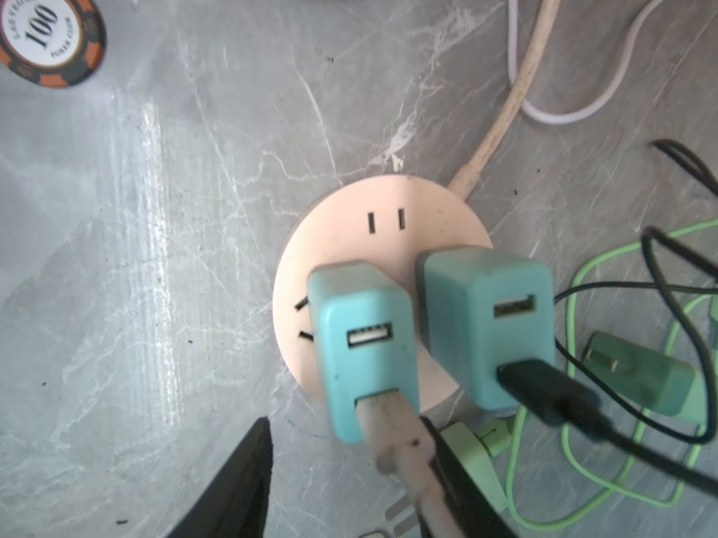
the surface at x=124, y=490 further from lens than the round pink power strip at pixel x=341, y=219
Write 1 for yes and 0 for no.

1

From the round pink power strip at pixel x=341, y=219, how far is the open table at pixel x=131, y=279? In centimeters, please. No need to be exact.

~10cm

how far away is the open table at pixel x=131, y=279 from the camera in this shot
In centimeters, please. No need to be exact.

Depth: 13cm.

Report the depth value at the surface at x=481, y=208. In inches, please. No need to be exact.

It's 6in away.

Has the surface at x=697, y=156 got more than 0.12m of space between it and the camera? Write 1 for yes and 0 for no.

1

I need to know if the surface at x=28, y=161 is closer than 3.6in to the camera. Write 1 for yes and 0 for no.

0

